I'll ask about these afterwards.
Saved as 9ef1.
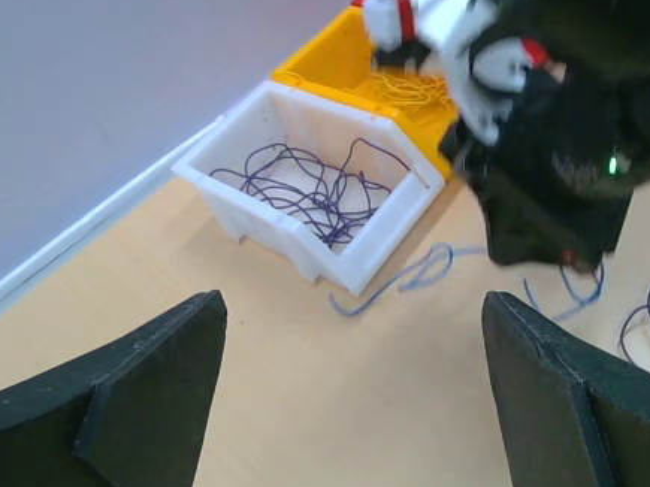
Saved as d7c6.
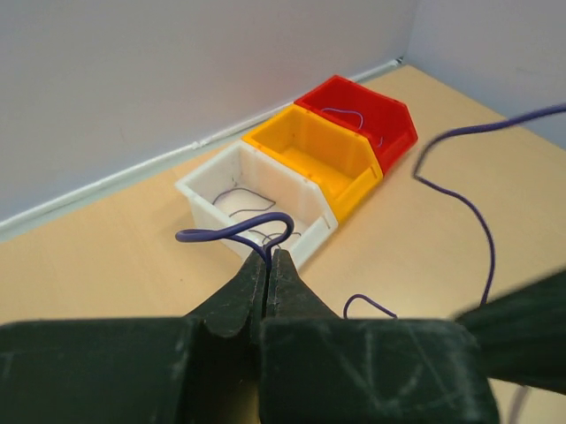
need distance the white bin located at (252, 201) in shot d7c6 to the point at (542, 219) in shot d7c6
44.3 cm
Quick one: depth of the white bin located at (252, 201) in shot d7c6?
51.8 cm
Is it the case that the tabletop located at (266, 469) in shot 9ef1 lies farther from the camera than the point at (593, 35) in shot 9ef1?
yes
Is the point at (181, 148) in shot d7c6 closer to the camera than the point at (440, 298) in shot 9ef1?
no
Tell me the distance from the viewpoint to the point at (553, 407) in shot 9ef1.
9.2 cm
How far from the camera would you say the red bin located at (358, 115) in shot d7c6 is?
61.5 cm
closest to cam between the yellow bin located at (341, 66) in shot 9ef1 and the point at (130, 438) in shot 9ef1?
the point at (130, 438) in shot 9ef1
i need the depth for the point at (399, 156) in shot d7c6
55.9 cm
